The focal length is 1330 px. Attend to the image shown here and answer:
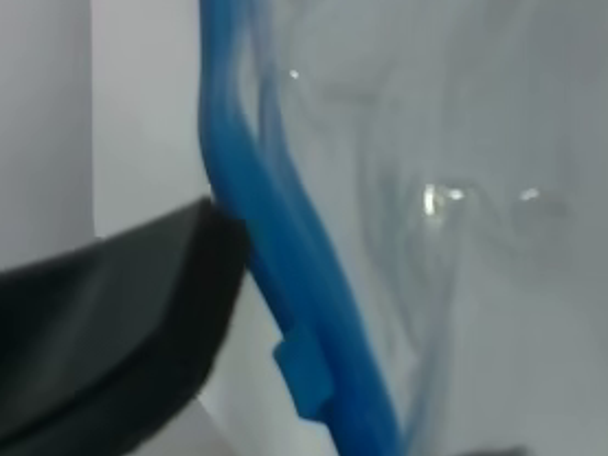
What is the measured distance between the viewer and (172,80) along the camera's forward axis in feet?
1.99

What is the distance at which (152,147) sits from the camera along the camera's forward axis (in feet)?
2.11

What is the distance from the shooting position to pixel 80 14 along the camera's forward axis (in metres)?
0.80

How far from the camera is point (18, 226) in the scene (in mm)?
873

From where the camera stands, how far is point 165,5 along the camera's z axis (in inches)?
23.81

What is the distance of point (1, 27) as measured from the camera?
0.79 m
